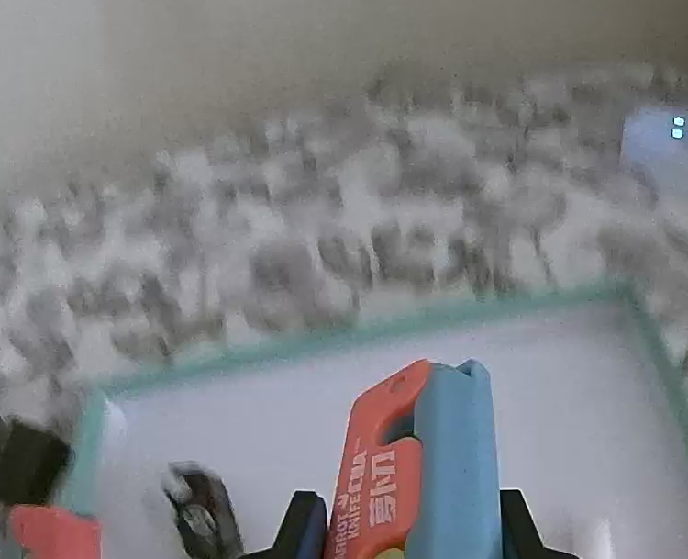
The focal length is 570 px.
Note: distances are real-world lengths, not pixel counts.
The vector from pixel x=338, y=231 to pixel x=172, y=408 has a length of 15.4cm.
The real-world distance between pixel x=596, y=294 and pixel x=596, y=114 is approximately 21.6cm.
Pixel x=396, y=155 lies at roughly 41.4cm from the camera.
